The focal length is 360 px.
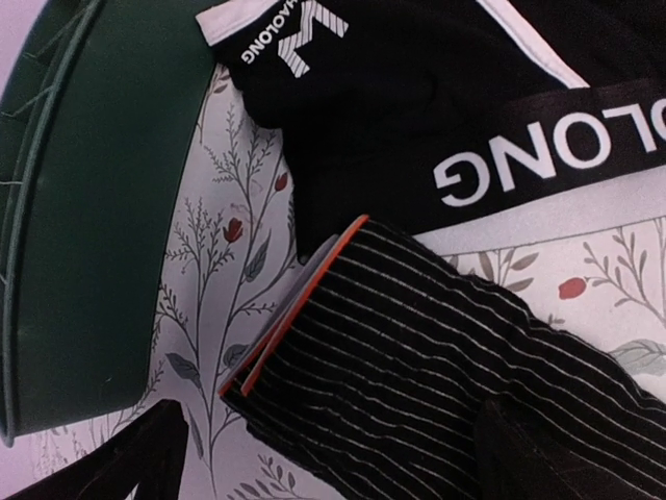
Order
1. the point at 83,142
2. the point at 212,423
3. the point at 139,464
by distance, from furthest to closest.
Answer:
the point at 212,423
the point at 83,142
the point at 139,464

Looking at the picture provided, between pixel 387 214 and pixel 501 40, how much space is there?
7.7 cm

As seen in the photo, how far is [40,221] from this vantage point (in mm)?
103

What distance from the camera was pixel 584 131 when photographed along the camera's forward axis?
0.286 feet

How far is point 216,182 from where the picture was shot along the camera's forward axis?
16.3cm

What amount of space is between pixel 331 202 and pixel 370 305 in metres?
0.04

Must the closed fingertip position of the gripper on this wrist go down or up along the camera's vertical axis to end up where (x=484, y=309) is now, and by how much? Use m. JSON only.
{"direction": "up", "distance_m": 0.033}

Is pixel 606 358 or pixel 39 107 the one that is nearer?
pixel 606 358

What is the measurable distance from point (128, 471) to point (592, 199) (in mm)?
147

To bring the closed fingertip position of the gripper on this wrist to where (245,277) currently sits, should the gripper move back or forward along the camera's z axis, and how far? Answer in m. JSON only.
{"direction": "forward", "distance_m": 0.053}

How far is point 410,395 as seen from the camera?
97 mm

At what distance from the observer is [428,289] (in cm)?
10.2

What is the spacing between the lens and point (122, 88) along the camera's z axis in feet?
0.41

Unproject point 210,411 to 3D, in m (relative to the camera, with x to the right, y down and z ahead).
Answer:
(-0.056, 0.078, 0.147)

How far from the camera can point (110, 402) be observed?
0.478 ft

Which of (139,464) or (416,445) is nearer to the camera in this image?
(139,464)

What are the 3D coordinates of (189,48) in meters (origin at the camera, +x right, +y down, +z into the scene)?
(-0.072, -0.102, 0.155)

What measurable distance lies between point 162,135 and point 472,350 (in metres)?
0.16

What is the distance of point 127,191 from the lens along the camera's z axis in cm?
14.2

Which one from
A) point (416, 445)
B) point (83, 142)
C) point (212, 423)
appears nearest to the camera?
point (416, 445)

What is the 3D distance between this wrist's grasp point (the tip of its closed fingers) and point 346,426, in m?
0.006

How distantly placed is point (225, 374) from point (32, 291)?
0.294 ft

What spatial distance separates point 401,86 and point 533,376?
106 mm

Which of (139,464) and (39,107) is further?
(39,107)

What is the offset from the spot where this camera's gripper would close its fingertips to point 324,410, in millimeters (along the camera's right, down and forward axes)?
(-2, -2, 5)

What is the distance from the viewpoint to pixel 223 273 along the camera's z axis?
15.3 cm

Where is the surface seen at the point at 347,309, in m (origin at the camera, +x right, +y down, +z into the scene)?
(0.005, 0.019, 0.104)
